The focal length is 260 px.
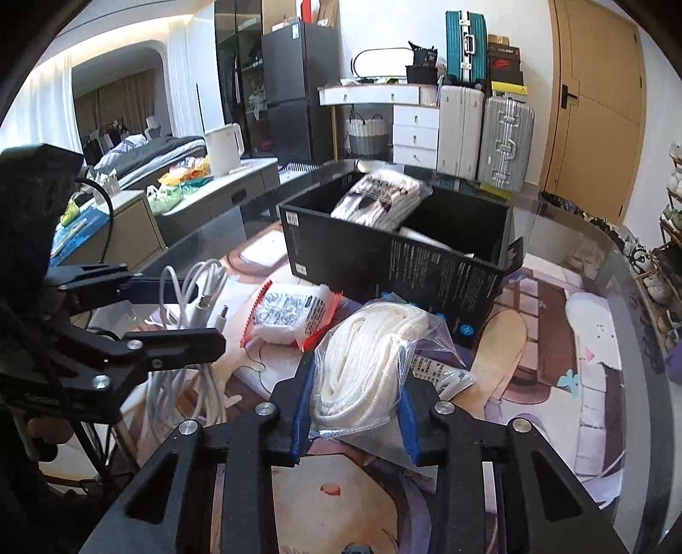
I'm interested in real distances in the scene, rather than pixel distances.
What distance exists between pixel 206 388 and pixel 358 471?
96 millimetres

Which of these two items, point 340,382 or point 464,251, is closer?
point 340,382

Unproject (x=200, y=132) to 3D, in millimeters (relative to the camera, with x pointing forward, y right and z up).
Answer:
(2437, -1959, 2087)

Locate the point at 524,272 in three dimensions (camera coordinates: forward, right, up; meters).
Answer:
(0.247, 0.191, 0.025)

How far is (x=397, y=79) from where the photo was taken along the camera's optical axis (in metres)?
1.40

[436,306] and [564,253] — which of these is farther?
[564,253]

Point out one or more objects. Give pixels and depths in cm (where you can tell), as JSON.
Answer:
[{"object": "red-edged packet", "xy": [290, 318], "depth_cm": 17.7}, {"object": "bagged white rope", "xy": [366, 358]}]

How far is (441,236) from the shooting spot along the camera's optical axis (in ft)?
0.85

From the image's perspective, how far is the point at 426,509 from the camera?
10.1cm

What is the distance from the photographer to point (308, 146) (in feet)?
6.62

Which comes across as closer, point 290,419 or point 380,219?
point 290,419

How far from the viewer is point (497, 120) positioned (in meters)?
1.22

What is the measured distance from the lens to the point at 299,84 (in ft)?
5.34

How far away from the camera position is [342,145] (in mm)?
2141

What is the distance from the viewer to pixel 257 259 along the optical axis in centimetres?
27.4

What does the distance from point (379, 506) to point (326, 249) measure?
0.18 m

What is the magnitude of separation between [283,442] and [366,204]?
191mm

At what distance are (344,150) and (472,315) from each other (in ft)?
7.97
